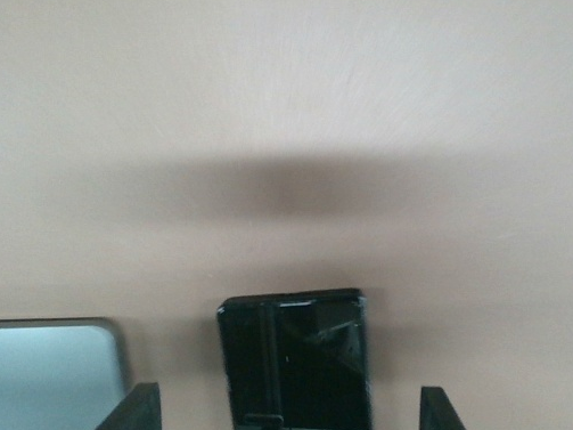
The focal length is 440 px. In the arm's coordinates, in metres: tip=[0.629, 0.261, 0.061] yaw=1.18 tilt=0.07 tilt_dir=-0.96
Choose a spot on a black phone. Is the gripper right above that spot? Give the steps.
Black phone: at (294, 348)
Where the gripper would land: (305, 339)
Offset right in the image ≈ -0.005 m
Offset up in the image ≈ -0.005 m
Image right, in the arm's axes = (cos(yaw), sin(yaw)) = (cos(1.18), sin(1.18)) = (0.381, 0.925)
Image up, in the arm's axes = (-sin(yaw), cos(yaw)) = (-0.925, 0.381)
Move = offset right · image right + offset up · image up = -0.005 · (0.381, 0.925) + (-0.005) · (-0.925, 0.381) = (0.003, -0.007) m
Goal = tip + move = (0.629, 0.261) + (0.003, -0.007) = (0.632, 0.254) m
Distance to move = √(0.003² + (-0.007)²) = 0.008 m
Lined up (within 0.02 m)? 0.008 < 0.02, so yes
